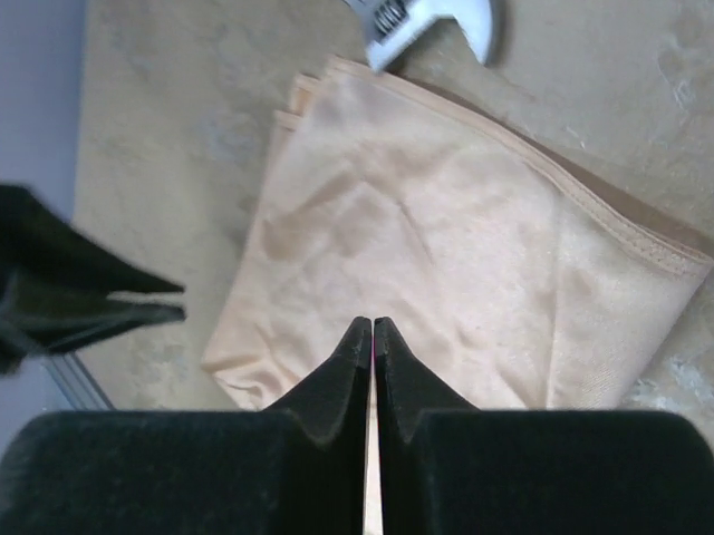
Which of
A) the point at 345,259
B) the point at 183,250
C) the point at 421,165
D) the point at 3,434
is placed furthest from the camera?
the point at 3,434

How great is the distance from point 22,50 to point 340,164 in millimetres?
392

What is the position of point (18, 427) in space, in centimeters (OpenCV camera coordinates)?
(-49.3, 23.4, 71.6)

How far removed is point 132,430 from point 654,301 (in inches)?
8.27

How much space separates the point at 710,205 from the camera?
0.576 feet

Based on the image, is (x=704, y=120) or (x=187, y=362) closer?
(x=704, y=120)

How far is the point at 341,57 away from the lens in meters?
0.276

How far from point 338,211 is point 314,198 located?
0.022m

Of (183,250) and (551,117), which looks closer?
(551,117)

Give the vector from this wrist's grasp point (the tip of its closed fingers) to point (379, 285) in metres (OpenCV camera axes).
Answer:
(0.009, -0.007, 0.134)

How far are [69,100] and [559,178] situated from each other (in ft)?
1.725

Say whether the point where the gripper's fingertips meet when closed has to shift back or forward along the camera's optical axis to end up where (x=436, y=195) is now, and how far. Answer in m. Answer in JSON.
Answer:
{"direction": "forward", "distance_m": 0.101}

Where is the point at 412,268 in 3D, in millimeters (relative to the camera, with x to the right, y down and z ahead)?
(31, 0, 268)

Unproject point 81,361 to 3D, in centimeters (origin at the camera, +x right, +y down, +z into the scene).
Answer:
(-33.9, 11.7, 60.7)

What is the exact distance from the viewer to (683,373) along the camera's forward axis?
190 millimetres

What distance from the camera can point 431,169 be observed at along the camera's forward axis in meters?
0.251

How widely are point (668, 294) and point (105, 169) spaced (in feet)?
1.589

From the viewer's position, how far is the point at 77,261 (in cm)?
25.8

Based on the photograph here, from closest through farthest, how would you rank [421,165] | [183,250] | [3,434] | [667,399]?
[667,399]
[421,165]
[183,250]
[3,434]

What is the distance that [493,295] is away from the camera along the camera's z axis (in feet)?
0.782

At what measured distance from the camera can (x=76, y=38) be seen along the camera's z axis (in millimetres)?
501

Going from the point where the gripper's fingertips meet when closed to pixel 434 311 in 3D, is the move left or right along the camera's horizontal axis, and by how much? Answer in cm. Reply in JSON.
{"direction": "right", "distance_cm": 3.8}

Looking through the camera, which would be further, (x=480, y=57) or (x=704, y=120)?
(x=480, y=57)

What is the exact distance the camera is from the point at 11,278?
21.4 cm

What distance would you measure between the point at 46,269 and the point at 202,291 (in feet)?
0.503

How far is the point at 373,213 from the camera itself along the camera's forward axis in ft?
0.915

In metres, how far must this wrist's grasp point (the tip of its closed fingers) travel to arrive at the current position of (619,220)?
0.120
